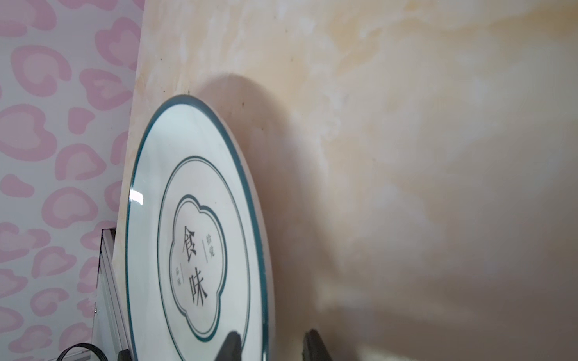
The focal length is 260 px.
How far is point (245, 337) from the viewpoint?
11.9cm

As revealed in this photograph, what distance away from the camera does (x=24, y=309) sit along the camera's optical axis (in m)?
0.403

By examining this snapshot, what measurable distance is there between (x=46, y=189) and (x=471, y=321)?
50.4 centimetres

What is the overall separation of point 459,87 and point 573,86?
2.0 centimetres

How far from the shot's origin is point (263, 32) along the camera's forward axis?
0.439 ft

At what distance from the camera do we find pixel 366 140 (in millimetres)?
90

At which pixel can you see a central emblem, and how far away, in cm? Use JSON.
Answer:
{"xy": [197, 246], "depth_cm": 16.2}

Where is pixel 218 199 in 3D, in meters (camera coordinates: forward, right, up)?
(0.144, -0.040, -0.010)

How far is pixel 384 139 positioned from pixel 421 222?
2.6cm

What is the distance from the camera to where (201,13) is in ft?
0.610

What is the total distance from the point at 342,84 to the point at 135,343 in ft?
0.792

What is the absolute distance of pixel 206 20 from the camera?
17.9cm

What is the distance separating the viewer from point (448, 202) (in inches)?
2.86

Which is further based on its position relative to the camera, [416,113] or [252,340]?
[252,340]

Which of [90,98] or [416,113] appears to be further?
[90,98]

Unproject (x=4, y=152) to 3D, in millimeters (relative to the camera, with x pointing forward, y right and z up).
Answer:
(320, -378, 35)

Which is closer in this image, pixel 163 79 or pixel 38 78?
pixel 163 79

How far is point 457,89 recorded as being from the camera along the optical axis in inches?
2.89
